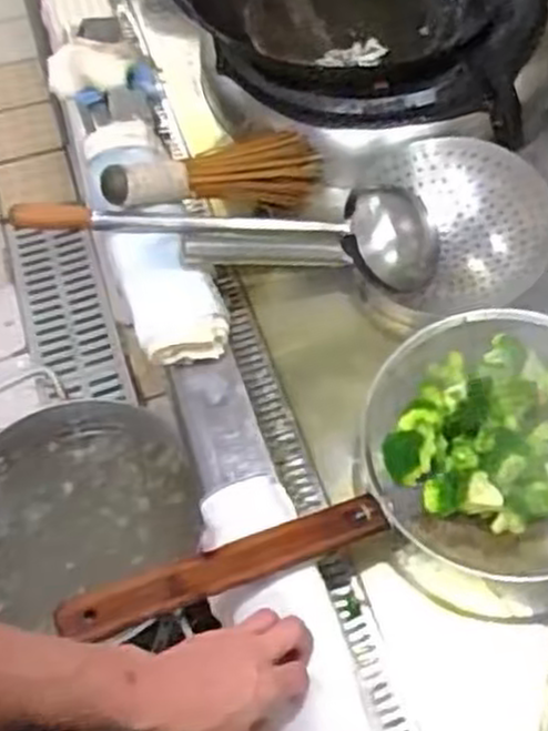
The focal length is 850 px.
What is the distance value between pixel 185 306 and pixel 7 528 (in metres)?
0.367

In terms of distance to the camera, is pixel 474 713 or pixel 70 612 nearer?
pixel 70 612

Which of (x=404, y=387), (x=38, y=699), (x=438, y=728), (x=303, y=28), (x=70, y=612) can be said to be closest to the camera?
(x=38, y=699)

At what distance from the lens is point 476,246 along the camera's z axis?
1.049m

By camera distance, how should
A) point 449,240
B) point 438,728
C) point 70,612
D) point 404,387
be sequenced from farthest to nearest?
point 449,240, point 404,387, point 438,728, point 70,612

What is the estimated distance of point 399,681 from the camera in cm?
85.4

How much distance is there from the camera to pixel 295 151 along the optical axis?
1123 mm

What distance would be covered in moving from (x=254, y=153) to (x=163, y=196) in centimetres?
16.3

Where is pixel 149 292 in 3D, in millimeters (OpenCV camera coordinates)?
(-139, -84, 954)

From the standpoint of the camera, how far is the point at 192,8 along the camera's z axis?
1079 mm

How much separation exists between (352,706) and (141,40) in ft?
3.536

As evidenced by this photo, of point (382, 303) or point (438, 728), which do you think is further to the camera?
point (382, 303)

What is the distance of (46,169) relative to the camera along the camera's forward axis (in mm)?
2217

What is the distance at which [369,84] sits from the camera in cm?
107.8

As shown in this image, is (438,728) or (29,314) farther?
(29,314)

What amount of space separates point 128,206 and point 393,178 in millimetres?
349

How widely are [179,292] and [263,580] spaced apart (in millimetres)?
334

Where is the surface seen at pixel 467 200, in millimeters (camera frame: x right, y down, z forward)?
(247, -213, 1067)

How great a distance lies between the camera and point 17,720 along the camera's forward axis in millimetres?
580

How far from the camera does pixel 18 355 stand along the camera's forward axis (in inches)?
72.59

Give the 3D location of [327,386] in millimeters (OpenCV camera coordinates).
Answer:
(64, 22, 1015)

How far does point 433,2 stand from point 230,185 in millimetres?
439

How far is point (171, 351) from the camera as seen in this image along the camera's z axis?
92.0 centimetres
